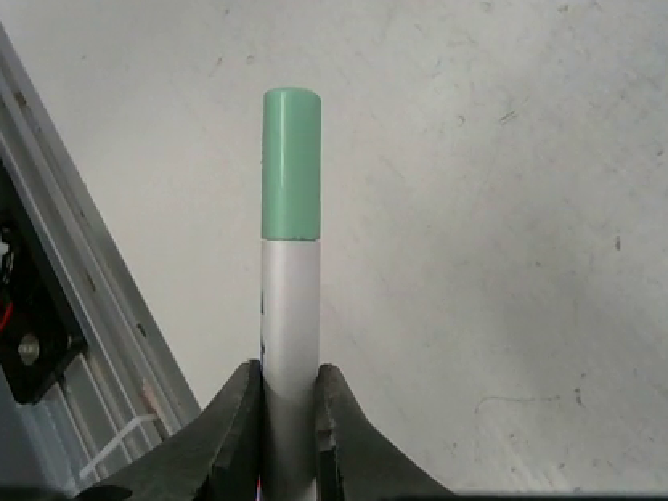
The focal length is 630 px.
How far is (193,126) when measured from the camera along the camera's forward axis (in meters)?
0.351

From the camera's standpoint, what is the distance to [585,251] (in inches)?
9.25

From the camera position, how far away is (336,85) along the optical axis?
30.5 cm

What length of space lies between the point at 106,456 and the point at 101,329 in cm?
7.6

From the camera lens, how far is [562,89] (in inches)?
9.79

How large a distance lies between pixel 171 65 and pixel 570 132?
228mm

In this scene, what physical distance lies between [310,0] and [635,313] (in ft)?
0.690

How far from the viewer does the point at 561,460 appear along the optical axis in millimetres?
227

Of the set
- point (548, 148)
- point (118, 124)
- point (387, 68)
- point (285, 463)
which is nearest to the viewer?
point (285, 463)

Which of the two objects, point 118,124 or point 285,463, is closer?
point 285,463

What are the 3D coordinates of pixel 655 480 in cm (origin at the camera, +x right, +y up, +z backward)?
(11.1, -7.9, -21.1)

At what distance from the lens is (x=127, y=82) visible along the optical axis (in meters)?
0.386

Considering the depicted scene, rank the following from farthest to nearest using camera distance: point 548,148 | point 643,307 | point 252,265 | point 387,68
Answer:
point 252,265
point 387,68
point 548,148
point 643,307

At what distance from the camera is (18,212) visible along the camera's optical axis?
1.377 ft

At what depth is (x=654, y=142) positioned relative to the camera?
0.751 feet

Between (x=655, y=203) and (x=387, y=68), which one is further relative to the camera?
(x=387, y=68)

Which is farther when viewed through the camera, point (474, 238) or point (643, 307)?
point (474, 238)

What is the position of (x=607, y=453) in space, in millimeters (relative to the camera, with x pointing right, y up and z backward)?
(98, -72, -220)

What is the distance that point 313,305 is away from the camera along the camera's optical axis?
13.0 cm

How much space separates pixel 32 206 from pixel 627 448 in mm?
382

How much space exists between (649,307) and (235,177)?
0.203 metres

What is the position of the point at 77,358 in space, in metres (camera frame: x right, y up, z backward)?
(-0.159, -0.067, -0.380)

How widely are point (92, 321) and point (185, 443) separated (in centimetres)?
31.3
